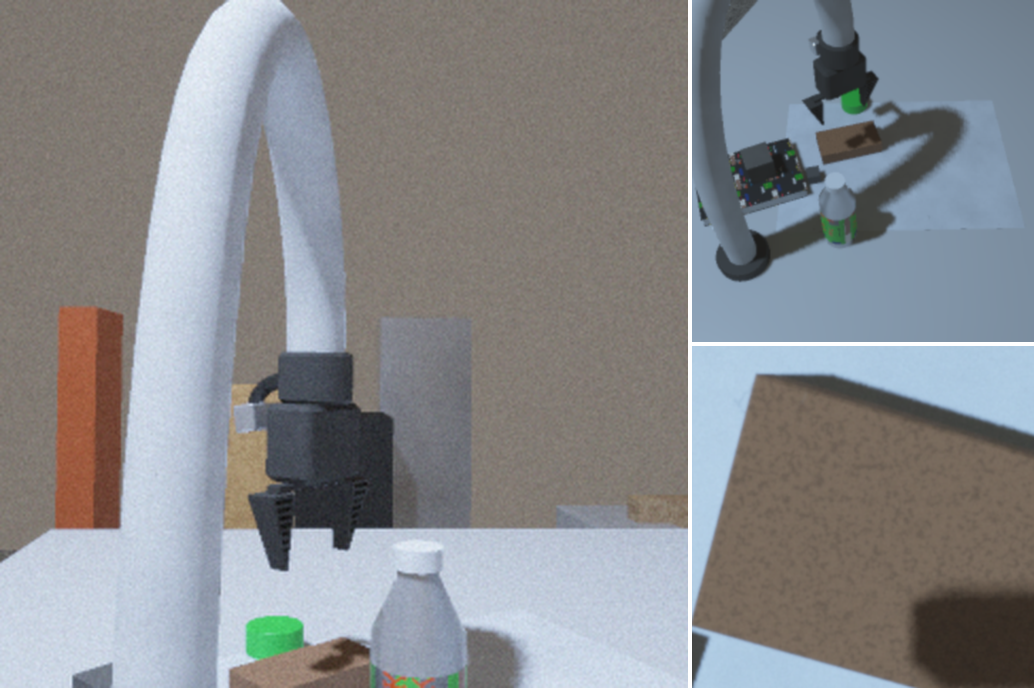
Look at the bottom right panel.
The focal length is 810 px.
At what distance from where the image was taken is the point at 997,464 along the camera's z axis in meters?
0.19

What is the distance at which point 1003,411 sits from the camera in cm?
21.7

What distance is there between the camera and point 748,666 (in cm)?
23.2

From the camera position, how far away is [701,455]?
0.22 metres

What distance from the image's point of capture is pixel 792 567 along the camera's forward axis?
195 mm

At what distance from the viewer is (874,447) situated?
0.621 feet
